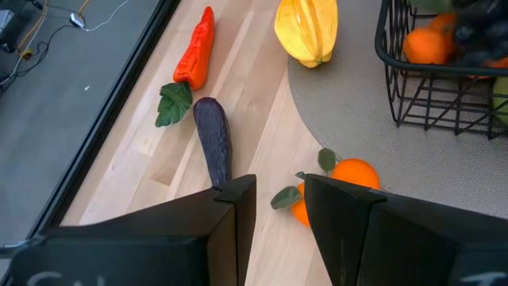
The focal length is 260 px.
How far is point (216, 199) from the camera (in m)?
0.07
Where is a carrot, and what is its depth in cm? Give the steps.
Pixel: (191, 71)
Edge pixels: (178, 64), (205, 79)
Apparent size = sqrt((205 - 178)^2 + (79 - 64)^2) = 31 px
Real size ≈ 4.1 cm
Depth = focal length * real size / apparent size = 260 * 4.1 / 31 = 34.4 cm
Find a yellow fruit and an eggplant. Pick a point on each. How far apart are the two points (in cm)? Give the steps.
Yellow fruit: pixel (307, 17), depth ≈ 29.2 cm
Eggplant: pixel (210, 118), depth ≈ 30.5 cm
Difference across the image ≈ 16.1 cm
Depth difference = 30.5 - 29.2 = 1.3 cm
Total distance = sqrt(difference across the image^2 + depth difference^2) = sqrt(16.1^2 + 1.3^2) = 16.2 cm
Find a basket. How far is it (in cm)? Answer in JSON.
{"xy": [441, 98], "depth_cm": 27.3}
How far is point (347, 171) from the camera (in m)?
0.23
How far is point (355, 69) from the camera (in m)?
0.32
